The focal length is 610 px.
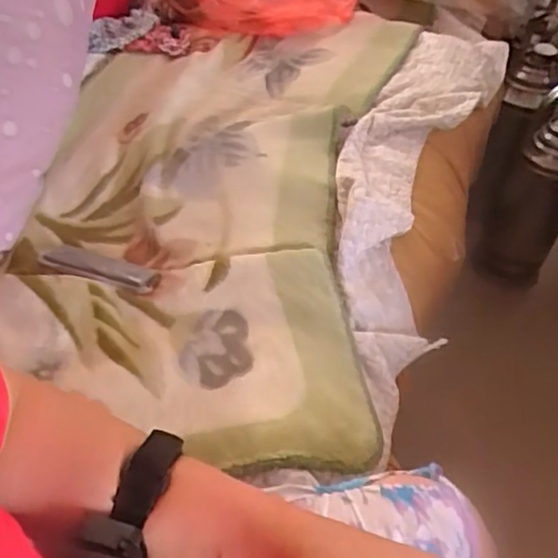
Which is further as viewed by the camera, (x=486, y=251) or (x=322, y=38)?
(x=486, y=251)

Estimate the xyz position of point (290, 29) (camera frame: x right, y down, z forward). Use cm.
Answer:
(1.9, -42.8, 103.5)

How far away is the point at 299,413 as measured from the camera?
598 mm

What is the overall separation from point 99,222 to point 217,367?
0.986 ft

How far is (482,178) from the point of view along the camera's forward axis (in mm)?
1310

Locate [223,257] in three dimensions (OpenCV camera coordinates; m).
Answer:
(-0.065, -0.025, 0.701)

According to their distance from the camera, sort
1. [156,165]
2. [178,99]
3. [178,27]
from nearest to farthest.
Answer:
[156,165], [178,99], [178,27]

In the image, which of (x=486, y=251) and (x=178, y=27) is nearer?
(x=178, y=27)

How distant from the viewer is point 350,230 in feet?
2.393

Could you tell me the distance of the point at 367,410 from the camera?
2.061 feet

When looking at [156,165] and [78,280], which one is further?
[156,165]

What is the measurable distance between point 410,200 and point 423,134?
0.132m

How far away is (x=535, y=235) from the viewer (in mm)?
1216

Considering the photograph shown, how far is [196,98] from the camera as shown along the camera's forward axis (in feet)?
3.059

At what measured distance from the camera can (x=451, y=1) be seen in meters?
1.198

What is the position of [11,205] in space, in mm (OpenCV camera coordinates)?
(-336, -91, 730)

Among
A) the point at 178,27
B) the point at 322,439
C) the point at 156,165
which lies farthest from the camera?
the point at 178,27

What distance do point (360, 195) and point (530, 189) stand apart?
570mm

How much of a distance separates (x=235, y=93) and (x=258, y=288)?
39.9 centimetres

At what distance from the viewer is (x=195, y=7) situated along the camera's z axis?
1022 mm

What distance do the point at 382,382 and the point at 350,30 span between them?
24.72 inches

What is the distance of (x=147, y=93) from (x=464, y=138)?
0.487 m

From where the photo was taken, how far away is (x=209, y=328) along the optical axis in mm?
657
